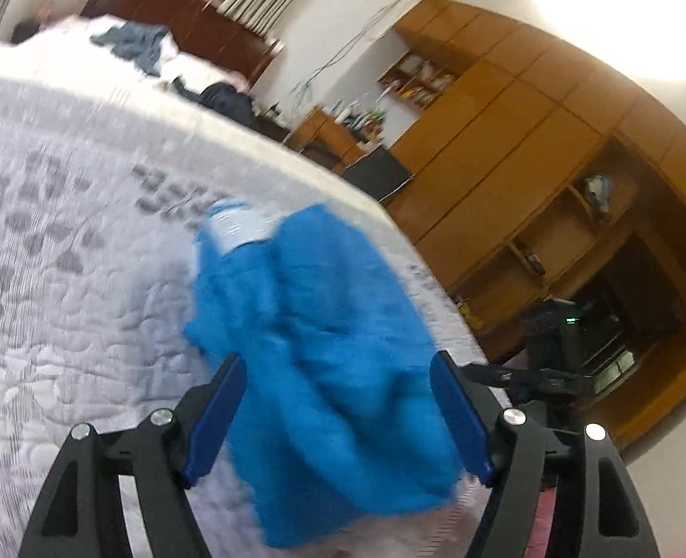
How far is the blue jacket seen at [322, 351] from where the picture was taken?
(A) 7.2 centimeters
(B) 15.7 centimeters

B

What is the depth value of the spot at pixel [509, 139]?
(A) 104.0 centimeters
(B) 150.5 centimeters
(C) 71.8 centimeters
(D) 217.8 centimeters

B

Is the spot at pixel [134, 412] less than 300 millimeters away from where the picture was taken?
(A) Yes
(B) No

A

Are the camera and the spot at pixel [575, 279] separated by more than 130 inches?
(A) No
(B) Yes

A

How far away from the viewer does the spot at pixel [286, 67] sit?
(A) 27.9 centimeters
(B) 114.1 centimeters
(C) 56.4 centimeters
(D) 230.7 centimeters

D

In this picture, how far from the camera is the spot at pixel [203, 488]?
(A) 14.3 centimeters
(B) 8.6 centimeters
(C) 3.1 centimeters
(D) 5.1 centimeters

A

